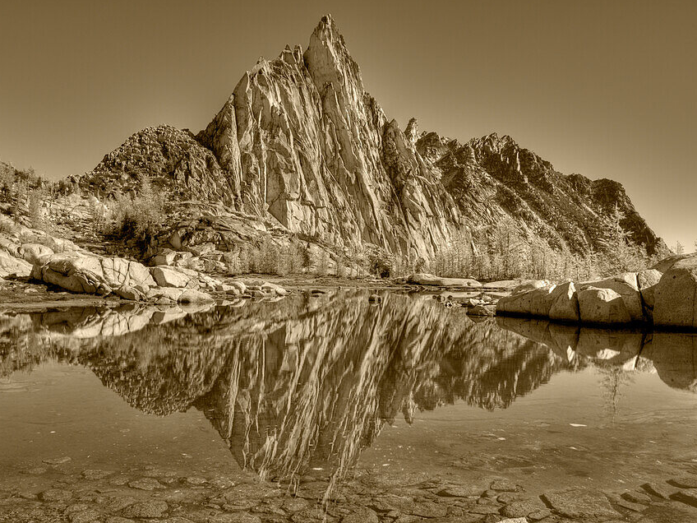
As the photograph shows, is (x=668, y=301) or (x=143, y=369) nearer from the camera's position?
(x=143, y=369)

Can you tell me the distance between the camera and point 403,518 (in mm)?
5194

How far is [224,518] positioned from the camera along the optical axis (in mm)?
5081

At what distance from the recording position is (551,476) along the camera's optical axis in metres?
6.44

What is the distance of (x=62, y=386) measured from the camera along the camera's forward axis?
36.6ft

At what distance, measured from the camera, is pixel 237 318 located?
94.2 feet

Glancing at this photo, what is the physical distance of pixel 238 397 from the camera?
10.2 meters

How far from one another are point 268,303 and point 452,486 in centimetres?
3807

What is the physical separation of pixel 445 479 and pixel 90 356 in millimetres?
12927

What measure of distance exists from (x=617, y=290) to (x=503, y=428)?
855 inches

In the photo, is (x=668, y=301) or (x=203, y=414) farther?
(x=668, y=301)

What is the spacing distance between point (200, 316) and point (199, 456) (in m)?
24.4

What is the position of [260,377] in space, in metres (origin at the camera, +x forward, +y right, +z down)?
(12.42, -2.32, 3.02)

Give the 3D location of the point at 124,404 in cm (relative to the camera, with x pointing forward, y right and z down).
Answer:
(968, -462, 294)

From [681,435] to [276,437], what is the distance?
675 cm

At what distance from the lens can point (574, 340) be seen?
2082 cm

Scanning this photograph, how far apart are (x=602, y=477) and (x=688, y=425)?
11.7 feet

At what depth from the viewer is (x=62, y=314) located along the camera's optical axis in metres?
27.9

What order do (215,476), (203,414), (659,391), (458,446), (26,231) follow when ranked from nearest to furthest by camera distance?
(215,476), (458,446), (203,414), (659,391), (26,231)

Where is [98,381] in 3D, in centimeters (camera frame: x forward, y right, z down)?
(1173, -626, 300)

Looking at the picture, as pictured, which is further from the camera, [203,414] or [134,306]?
[134,306]

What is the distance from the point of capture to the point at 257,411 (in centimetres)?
922

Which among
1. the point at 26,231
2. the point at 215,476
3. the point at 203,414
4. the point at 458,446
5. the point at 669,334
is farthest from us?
the point at 26,231
